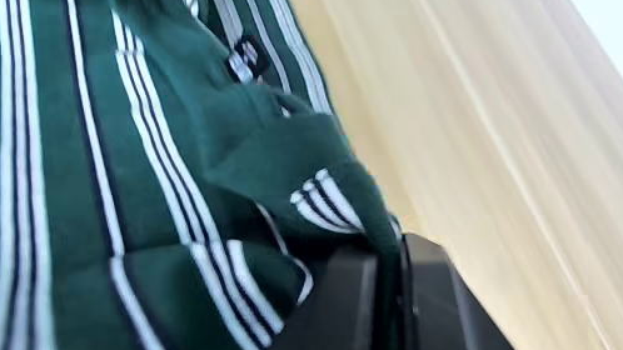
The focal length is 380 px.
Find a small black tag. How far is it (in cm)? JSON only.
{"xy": [245, 63], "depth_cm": 21.8}
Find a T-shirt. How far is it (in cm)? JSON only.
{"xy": [124, 116], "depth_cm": 15.6}
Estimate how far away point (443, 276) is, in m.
0.071
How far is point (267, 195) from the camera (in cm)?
9.9
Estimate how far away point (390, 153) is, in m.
0.275
